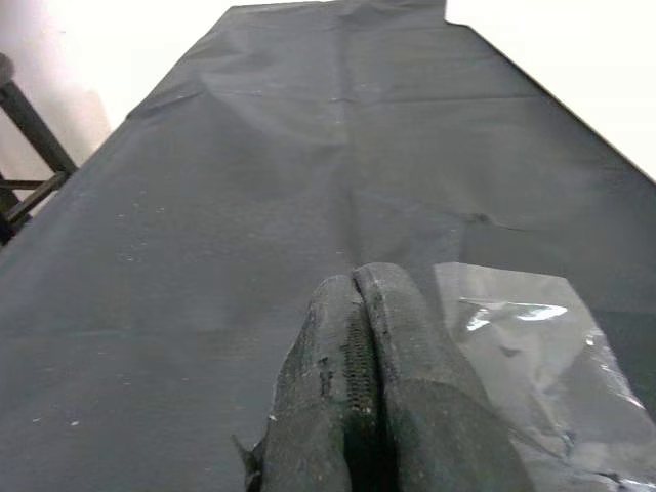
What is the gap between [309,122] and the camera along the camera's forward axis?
334 millimetres

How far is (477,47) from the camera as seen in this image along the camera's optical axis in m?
0.434

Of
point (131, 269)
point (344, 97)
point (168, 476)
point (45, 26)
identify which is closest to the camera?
point (168, 476)

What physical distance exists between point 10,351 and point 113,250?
6.9 cm

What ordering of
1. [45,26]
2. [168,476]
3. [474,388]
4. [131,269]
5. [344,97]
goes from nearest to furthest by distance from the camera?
[474,388] → [168,476] → [131,269] → [344,97] → [45,26]

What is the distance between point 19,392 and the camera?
0.175 meters

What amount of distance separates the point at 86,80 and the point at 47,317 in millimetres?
831

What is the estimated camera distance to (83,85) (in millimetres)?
857

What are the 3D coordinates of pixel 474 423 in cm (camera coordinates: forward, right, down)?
(5.9, 2.0, 2.5)

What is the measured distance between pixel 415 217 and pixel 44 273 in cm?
20.7

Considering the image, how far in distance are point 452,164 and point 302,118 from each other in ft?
0.426

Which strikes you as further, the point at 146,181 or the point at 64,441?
the point at 146,181

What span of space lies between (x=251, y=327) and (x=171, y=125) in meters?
0.218

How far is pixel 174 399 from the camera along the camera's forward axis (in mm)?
168

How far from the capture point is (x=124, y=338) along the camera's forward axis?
192 millimetres

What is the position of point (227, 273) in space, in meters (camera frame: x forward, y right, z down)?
(0.218, -0.055, 0.015)

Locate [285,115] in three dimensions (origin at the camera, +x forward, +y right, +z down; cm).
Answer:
(34.4, -3.9, -10.7)

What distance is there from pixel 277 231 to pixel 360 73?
0.244 metres

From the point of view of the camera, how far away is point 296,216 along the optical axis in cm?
24.8

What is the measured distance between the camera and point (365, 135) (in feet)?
1.036

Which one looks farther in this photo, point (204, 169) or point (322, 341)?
point (204, 169)

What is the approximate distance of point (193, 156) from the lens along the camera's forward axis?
30.1 centimetres
